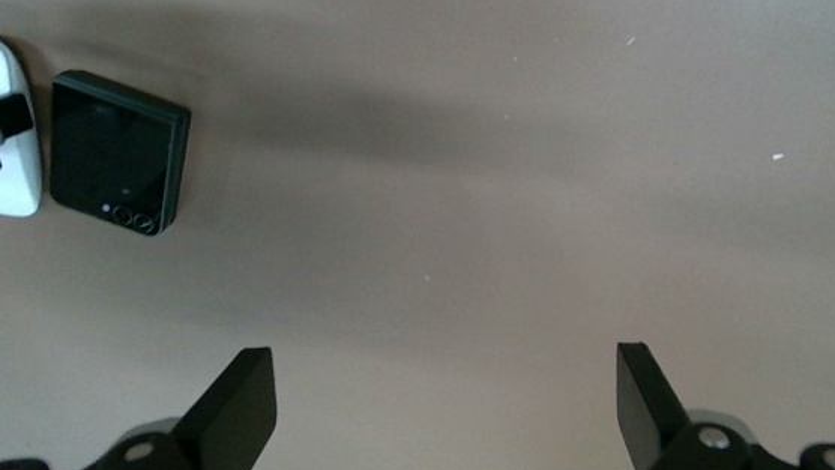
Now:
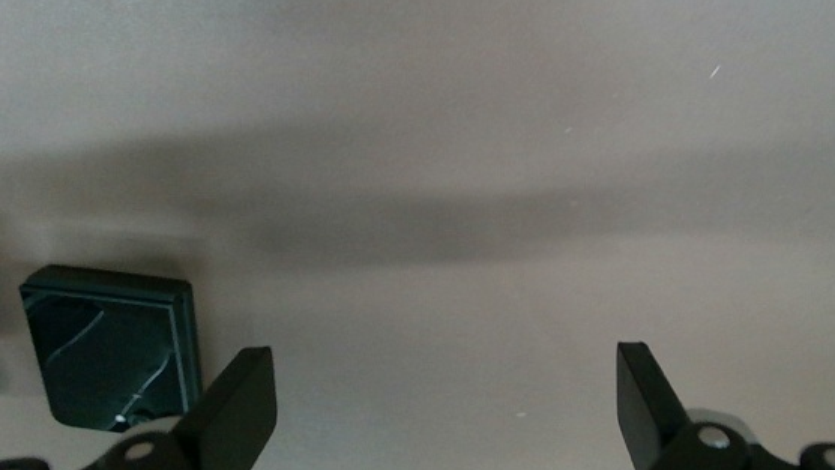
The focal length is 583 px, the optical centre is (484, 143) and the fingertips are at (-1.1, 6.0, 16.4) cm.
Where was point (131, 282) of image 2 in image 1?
[145, 99]
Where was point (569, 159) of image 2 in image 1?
[511, 82]
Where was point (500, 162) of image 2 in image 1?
[459, 73]
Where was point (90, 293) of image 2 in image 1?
[110, 98]
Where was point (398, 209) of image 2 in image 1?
[372, 93]
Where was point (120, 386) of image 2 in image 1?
[114, 181]
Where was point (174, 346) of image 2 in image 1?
[168, 156]
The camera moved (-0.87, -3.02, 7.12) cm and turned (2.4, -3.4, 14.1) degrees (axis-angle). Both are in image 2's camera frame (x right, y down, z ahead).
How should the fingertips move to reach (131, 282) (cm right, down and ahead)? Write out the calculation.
Same point in image 1: (145, 99)
Lens distortion: small
Without the rotation = (145, 99) rotated by (-2.4, 3.4, -14.1) degrees = (192, 201)
Shift in y = 201 - 282 = -81 px
Pixels from centre = 201 - 143 = 58 px
Depth = (focal length · move down - pixels from centre · move ahead) / shift = (583 · (-3.02) - 58 · 7.12) / (-81) = (-1760.66 - 412.96) / (-81) = -2173.62 / (-81) = 26.8 cm
Right of the camera ≈ -16.4 cm
Down from the camera ≈ 6.5 cm
From the fingertips = (right, down, depth) - fingertips = (-16.4, 6.5, 26.8) - (-1.1, 6.0, 16.4) = (-15.3, 0.5, 10.4) cm
Between the fingers? no
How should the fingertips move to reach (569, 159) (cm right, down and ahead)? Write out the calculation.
Same point in image 1: (511, 82)
Lens distortion: small
Without the rotation = (511, 82) rotated by (-2.4, 3.4, -14.1) degrees = (533, 97)
Shift in y = 97 - 159 = -62 px
Pixels from centre = 97 - 143 = -46 px
Depth = (focal length · move down - pixels from centre · move ahead) / shift = (583 · (-3.02) - (-46) · 7.12) / (-62) = (-1760.66 - (-327.52)) / (-62) = -1433.14 / (-62) = 23.1 cm
Right of the camera = (x - centre x) · depth / focal length = (569 - 484) · 23.1 / 583 = 3.4 cm
Down from the camera = (y - centre y) · depth / focal length = (159 - 143) · 23.1 / 583 = 0.6 cm
From the fingertips = (right, down, depth) - fingertips = (3.4, 0.6, 23.1) - (-1.1, 6.0, 16.4) = (4.5, -5.4, 6.7) cm
Between the fingers? no
